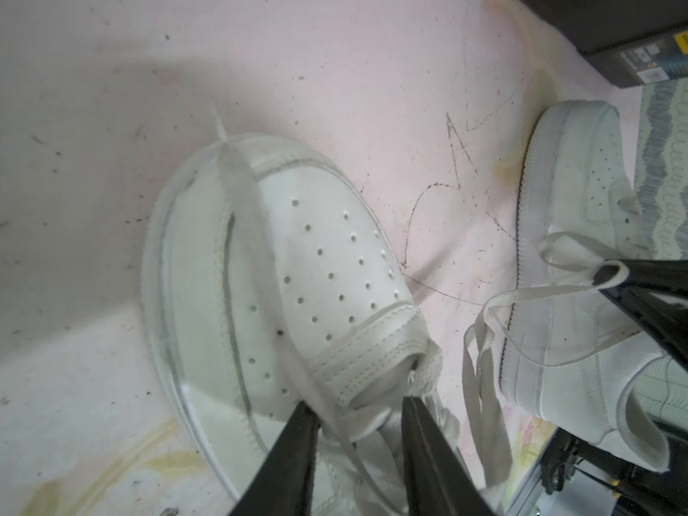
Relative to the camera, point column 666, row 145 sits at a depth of 453 mm.
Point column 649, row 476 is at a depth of 341 mm.
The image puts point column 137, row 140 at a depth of 108 mm.
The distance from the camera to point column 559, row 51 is 255 mm.
